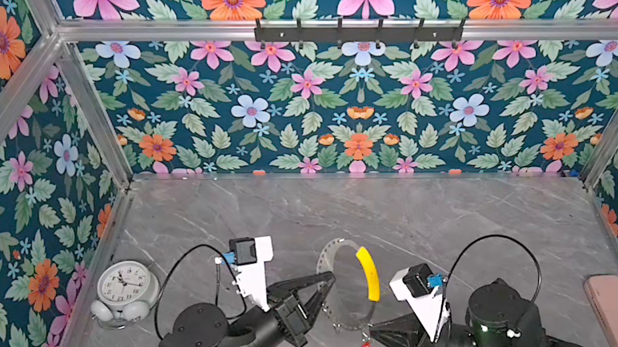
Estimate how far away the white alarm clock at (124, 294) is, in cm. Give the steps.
Edge pixels: (114, 326), (134, 261)
True size ≈ 13.4 cm
Size in the image = √((134 − 114)² + (326 − 261)²) = 68 px
Focal length ≈ 490 px
Distance from the camera = focal length × true size ÷ size in the image = 490 × 13.4 ÷ 68 = 96.6 cm
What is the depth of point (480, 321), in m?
0.53
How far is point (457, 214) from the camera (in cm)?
115.6
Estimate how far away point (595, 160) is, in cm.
120.6
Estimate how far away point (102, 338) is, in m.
0.96
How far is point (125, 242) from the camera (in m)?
1.11
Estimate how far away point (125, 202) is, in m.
1.22
